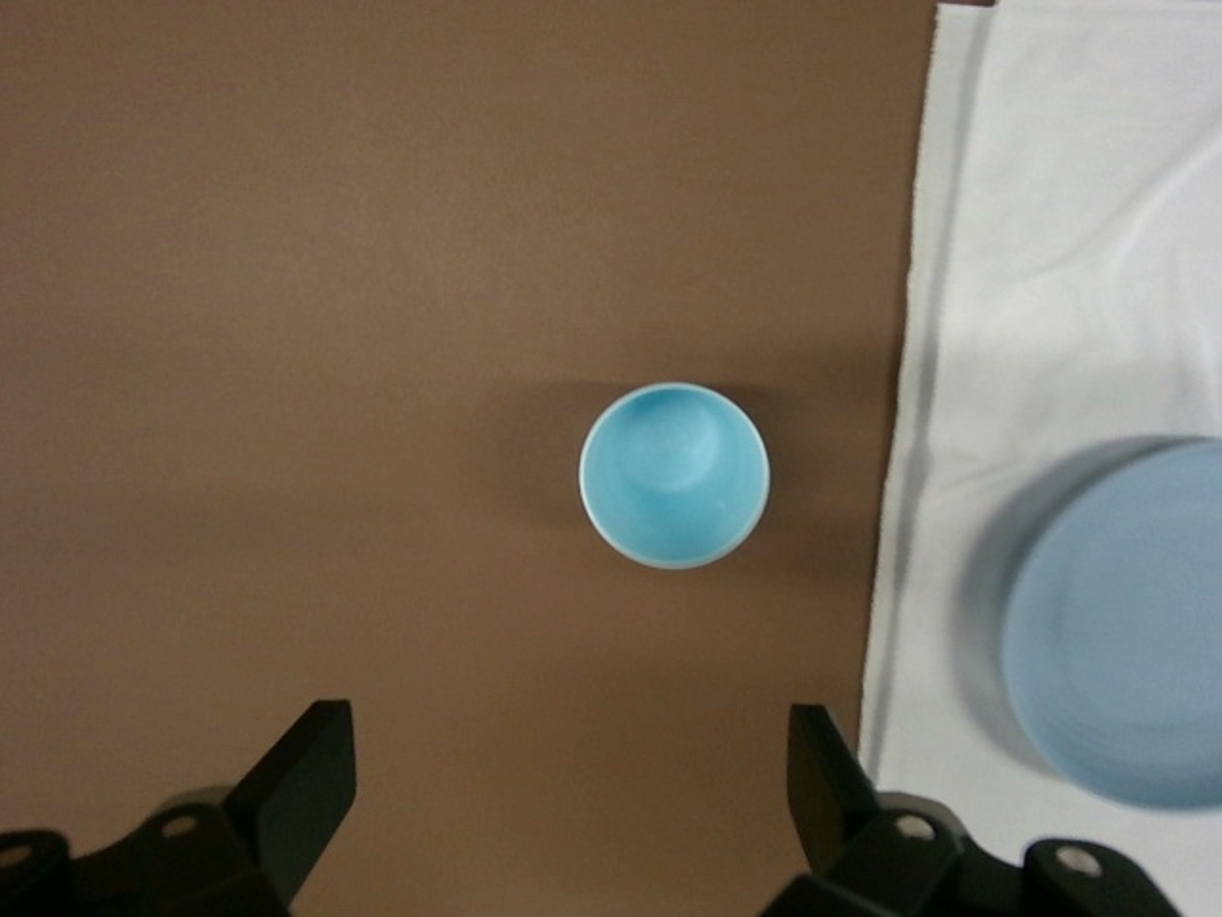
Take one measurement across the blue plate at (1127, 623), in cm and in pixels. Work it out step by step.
Actual size ~ 17.2 cm
Edge pixels: (1110, 472), (1110, 797)
Size in pixels = 797 - 472 = 325 px
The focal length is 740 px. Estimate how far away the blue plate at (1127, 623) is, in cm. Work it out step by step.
Distance from the camera = focal length * actual size / size in pixels = 740 * 17.2 / 325 = 39.2 cm
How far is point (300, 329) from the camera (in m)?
0.37
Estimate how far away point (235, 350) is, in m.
0.37
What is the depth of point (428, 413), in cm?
37.7
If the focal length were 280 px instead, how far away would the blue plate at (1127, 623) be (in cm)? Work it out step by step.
Distance from the camera = focal length * actual size / size in pixels = 280 * 17.2 / 325 = 14.8 cm
